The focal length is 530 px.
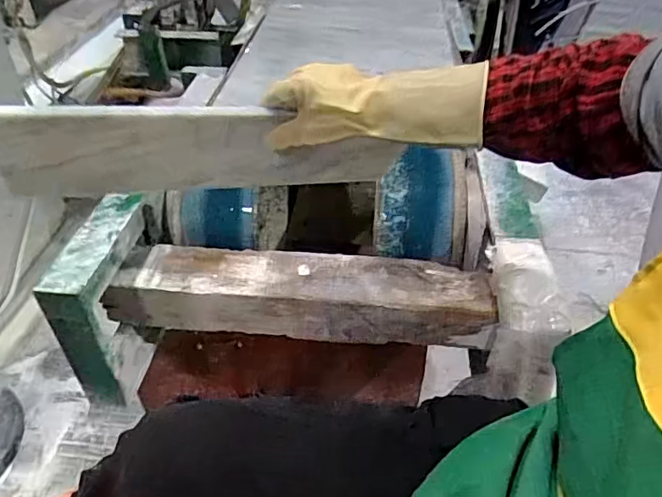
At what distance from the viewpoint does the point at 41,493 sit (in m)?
1.160

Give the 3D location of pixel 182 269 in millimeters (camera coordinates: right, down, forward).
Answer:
(-220, 31, 778)

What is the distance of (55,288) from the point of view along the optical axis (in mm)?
640

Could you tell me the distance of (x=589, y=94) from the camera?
396mm

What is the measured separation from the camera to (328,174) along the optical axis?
678 millimetres

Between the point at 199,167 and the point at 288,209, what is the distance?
488mm

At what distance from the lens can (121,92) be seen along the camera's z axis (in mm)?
2124

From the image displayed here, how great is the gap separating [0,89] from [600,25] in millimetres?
2124

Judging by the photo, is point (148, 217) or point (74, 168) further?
point (148, 217)

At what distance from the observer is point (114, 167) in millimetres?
550

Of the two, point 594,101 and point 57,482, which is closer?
point 594,101

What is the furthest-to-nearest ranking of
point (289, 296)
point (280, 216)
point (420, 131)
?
point (280, 216) → point (289, 296) → point (420, 131)

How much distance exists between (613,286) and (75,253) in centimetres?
144.1

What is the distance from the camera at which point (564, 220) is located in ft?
5.725

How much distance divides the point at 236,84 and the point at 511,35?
40.94 inches

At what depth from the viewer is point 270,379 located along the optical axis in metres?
1.106

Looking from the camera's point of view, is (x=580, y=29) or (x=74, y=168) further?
(x=580, y=29)

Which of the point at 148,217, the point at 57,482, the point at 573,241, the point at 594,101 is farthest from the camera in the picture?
the point at 573,241

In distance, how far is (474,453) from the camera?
15.51 inches

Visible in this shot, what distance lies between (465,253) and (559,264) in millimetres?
1016

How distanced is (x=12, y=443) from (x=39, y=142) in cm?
103.9

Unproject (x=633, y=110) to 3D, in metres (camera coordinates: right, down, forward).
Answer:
(0.195, -0.089, 0.341)

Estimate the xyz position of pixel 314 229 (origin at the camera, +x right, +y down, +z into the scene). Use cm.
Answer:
(-5.2, -6.1, 167.7)
